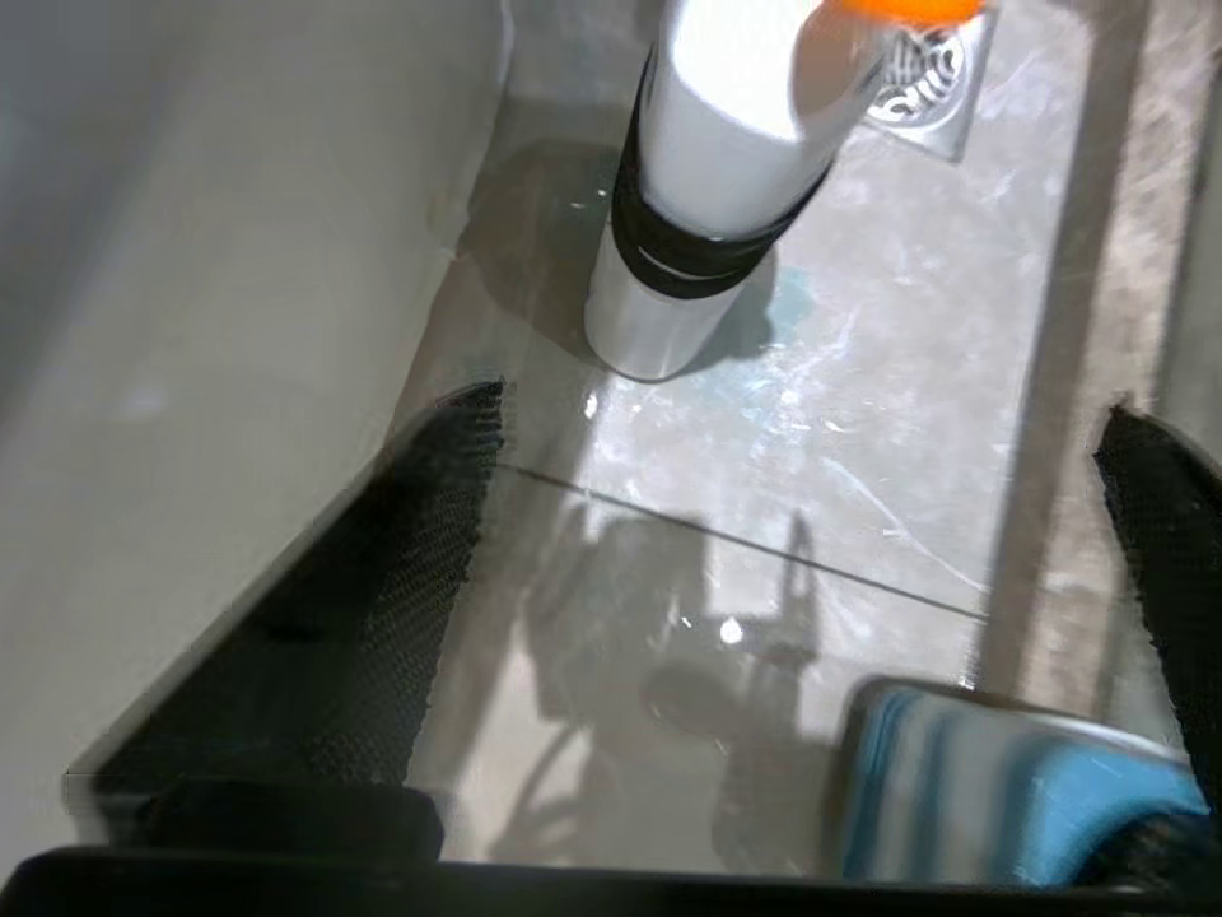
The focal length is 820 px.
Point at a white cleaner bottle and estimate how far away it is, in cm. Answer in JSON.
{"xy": [763, 65], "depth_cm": 17.8}
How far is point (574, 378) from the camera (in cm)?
39.9
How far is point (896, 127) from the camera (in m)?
0.461
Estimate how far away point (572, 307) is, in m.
0.404
